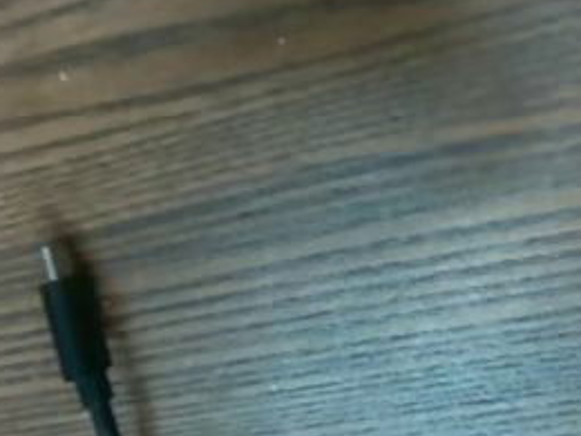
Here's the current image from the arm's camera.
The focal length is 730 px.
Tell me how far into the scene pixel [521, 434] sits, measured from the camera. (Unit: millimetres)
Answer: 156
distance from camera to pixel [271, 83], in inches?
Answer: 5.2
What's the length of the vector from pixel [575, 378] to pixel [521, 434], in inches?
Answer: 0.7
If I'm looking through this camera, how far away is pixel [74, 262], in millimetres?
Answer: 148
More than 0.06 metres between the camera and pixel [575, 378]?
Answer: yep
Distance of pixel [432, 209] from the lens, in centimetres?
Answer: 13.9
